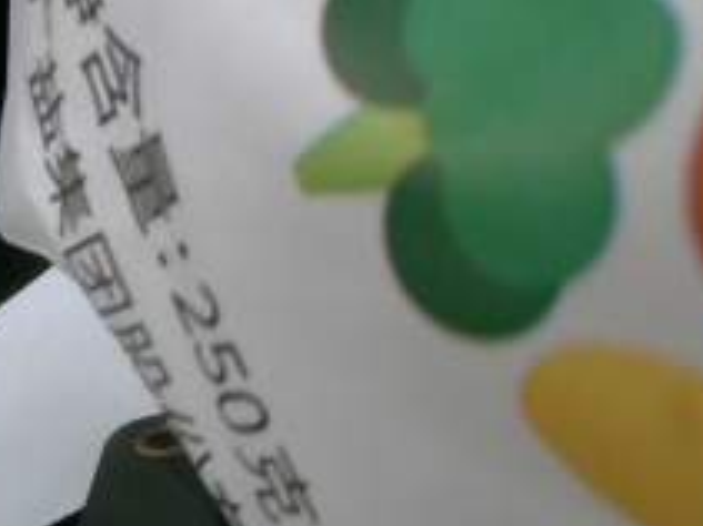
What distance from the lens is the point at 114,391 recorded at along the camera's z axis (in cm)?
27.9

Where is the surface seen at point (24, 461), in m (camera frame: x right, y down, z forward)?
(-0.124, 0.075, 0.268)

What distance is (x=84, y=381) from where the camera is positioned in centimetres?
29.2

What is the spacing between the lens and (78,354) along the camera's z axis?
307 mm

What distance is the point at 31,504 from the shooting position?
249mm

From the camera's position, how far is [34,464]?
26.5cm

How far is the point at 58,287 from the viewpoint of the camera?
36.0 cm

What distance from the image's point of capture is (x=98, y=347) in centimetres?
30.5

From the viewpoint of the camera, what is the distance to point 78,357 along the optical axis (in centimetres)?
30.6

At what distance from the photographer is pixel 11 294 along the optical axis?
38.3 centimetres
